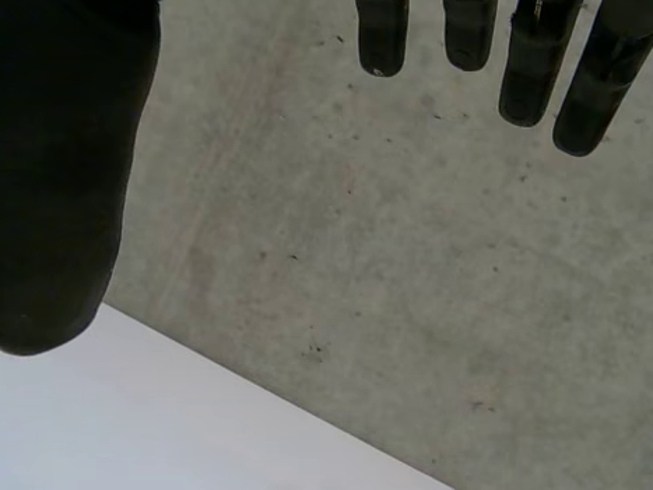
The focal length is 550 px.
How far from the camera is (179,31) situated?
27.22 inches

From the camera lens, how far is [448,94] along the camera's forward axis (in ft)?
2.049

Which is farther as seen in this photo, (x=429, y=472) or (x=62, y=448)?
(x=429, y=472)

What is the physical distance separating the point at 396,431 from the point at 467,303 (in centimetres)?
18.0

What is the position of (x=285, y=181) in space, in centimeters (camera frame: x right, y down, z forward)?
(-4.8, -7.6, 67.2)

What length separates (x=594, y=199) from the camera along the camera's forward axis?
594mm

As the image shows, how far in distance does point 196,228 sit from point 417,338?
304 millimetres

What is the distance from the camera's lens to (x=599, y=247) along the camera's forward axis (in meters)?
0.595

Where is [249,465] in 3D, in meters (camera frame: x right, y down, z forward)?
(-0.074, 0.212, 0.527)

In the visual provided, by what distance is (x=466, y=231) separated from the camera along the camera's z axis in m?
0.627

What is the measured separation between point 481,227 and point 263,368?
317 millimetres

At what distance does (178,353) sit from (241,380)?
0.269ft

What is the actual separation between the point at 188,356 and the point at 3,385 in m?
0.228

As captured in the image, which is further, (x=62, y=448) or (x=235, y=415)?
(x=235, y=415)

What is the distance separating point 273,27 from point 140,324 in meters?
0.400

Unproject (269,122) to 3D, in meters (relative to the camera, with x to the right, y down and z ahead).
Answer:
(-0.068, -0.146, 0.673)

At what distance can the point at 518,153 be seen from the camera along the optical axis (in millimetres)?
610

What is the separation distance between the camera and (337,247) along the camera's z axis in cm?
66.2

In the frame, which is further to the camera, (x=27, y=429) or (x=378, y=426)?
(x=378, y=426)

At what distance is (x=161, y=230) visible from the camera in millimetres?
710

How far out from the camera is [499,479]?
634 millimetres
